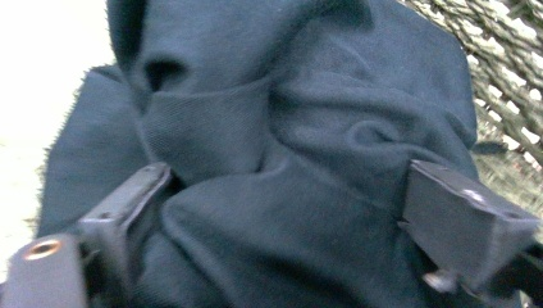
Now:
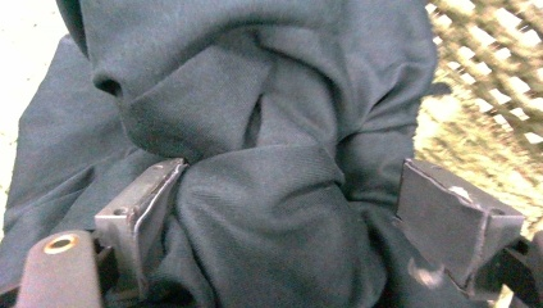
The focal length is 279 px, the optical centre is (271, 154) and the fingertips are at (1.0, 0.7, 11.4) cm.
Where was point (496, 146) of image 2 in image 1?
[525, 184]
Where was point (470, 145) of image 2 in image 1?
[498, 182]
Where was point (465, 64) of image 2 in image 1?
[492, 102]
